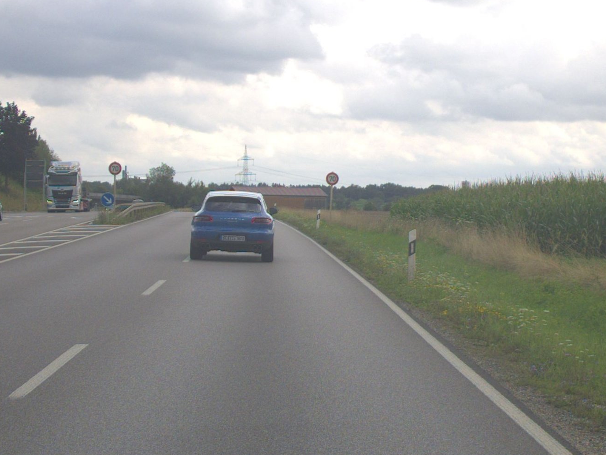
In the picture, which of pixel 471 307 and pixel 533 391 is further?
pixel 471 307

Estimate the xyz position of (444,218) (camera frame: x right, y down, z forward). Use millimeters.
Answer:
(4996, -329, 56104)

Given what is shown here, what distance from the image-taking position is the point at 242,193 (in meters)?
35.5

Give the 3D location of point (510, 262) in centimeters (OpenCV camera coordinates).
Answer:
(462, 78, 3529)

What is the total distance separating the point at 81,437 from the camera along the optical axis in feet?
32.9

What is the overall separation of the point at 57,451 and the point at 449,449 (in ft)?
7.76

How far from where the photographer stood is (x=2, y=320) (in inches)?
735

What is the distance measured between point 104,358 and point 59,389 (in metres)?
2.31

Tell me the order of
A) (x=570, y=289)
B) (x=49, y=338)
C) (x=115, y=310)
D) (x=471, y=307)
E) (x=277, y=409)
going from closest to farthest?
(x=277, y=409) < (x=49, y=338) < (x=115, y=310) < (x=471, y=307) < (x=570, y=289)

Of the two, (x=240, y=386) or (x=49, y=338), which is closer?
(x=240, y=386)

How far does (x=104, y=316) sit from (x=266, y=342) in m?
3.70

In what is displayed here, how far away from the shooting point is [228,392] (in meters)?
12.3

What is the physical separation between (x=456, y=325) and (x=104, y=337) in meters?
5.08

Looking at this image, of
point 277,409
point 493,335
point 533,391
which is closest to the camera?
point 277,409

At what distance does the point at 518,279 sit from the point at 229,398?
19588mm

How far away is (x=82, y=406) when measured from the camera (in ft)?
37.1

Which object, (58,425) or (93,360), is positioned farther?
(93,360)

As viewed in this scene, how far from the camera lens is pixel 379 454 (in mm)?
9506

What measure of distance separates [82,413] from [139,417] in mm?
435

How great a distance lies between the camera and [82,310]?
800 inches

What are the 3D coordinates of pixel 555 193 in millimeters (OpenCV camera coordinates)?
(8230, -1108, 51767)

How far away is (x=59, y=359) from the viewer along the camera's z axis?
14.5 m

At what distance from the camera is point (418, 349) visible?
16.1 meters
